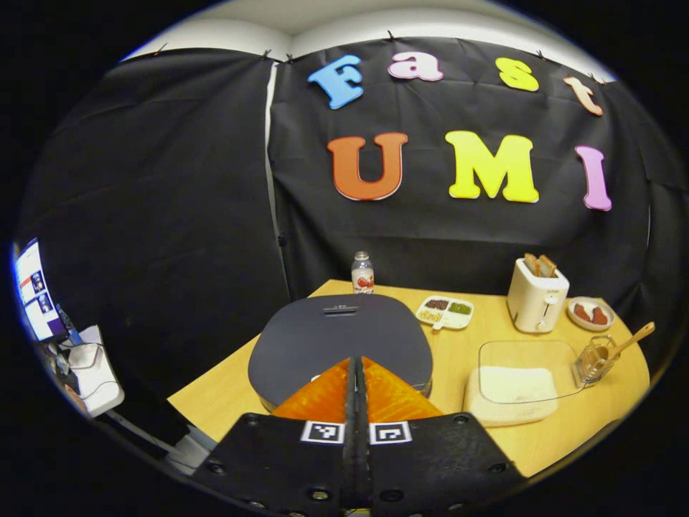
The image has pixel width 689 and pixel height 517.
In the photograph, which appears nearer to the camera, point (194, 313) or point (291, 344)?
point (291, 344)

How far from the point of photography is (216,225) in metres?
0.800

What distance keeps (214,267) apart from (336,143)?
28.64 inches

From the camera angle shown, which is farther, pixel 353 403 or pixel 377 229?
pixel 377 229

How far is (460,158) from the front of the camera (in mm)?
636

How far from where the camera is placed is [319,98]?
0.751m

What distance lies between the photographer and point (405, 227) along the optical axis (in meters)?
0.788

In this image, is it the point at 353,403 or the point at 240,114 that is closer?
the point at 353,403

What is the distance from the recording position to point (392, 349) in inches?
9.07

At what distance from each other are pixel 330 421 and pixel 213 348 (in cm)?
102.1

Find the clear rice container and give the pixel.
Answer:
(517,380)

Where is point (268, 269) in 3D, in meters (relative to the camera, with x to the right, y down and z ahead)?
(-0.347, 0.057, 1.008)

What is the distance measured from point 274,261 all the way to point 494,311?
2.982 feet

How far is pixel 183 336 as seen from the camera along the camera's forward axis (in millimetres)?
715

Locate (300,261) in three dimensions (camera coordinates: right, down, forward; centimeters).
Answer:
(-19.8, 1.3, 101.3)

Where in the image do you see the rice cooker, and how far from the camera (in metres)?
(340, 337), 0.260 metres

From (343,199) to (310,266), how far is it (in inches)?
14.24

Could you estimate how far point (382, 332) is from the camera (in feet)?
0.866

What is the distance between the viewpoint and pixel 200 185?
71.4cm
